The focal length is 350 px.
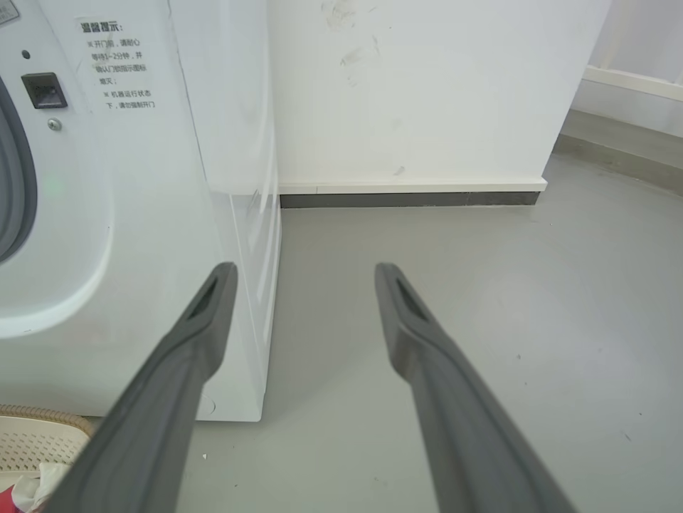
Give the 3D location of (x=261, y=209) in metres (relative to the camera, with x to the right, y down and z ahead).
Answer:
(-0.117, -0.070, 0.500)

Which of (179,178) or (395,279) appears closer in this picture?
(395,279)

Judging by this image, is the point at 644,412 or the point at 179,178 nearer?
the point at 179,178

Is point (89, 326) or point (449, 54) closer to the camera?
point (89, 326)

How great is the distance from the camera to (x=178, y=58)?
0.624 ft

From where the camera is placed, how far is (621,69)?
1.218m

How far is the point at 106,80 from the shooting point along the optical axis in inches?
7.36

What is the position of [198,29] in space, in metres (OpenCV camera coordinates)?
(-0.089, -0.142, 0.207)

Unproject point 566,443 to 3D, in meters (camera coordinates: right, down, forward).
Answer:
(0.324, 0.270, 0.537)

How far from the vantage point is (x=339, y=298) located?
71.9 centimetres

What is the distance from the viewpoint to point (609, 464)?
1.700 ft

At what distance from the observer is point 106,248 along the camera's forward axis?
0.888 feet

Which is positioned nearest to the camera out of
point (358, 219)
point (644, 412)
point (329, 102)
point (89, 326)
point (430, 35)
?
point (89, 326)

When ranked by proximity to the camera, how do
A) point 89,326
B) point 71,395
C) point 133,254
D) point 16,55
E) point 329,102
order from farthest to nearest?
point 329,102 → point 71,395 → point 89,326 → point 133,254 → point 16,55

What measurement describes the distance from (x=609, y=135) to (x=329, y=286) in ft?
3.614

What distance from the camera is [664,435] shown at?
552mm

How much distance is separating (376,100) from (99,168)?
2.189ft

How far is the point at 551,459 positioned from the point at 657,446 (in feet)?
0.542

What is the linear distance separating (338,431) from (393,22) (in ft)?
2.423

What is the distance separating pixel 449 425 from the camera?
71 mm

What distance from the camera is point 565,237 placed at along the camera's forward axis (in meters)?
0.896

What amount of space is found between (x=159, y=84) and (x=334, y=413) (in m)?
0.501

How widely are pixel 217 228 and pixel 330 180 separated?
0.669 m
